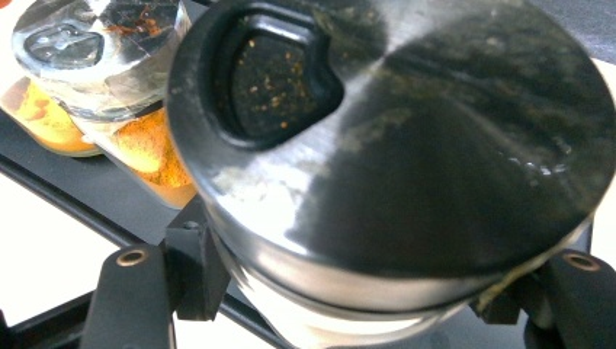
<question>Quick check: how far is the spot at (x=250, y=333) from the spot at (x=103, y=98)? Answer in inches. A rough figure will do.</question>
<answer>5in.</answer>
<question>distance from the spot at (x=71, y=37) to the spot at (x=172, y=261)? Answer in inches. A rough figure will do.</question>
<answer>3in.</answer>
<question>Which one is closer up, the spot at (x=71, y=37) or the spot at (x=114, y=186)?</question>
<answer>The spot at (x=71, y=37).</answer>
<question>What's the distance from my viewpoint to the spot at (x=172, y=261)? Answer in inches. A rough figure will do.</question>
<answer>3in.</answer>
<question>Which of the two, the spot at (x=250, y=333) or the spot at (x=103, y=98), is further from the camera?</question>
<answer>The spot at (x=250, y=333).</answer>
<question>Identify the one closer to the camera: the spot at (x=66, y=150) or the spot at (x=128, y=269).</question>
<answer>The spot at (x=128, y=269).</answer>
